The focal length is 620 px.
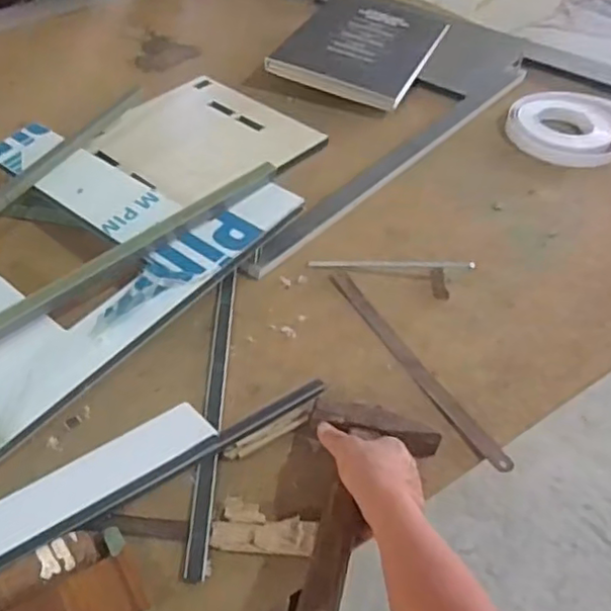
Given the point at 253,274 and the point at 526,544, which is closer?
the point at 253,274

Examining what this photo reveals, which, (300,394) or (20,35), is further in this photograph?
(20,35)

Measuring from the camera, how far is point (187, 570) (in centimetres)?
52.9

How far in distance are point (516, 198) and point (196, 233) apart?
0.487m

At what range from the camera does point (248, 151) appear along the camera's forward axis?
0.981 m

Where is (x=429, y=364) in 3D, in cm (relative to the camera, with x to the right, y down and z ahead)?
(13.5, 6.9, 74.1)

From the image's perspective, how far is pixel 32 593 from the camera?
0.479 meters

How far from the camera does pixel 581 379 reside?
76.1 centimetres

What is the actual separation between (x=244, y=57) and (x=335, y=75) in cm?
20.3

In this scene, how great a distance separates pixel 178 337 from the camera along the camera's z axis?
2.356ft

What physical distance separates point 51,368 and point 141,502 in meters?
0.172

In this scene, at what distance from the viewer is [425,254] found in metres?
0.861

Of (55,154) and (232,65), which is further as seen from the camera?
(232,65)

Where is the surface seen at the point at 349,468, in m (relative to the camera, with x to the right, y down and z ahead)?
(0.035, 0.142, 0.547)

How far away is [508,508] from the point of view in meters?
1.274

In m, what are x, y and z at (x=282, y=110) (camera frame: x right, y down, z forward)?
(-0.046, -0.330, 1.092)

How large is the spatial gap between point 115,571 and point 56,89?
91.9cm

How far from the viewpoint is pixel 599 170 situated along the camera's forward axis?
41.57 inches

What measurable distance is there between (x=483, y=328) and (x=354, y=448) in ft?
0.948

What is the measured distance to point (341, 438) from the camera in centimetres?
58.9

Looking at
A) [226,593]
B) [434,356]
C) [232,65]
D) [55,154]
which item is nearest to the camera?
[226,593]

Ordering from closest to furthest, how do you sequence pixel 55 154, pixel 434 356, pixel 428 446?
pixel 428 446 < pixel 434 356 < pixel 55 154

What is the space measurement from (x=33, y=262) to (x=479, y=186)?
65.1 centimetres
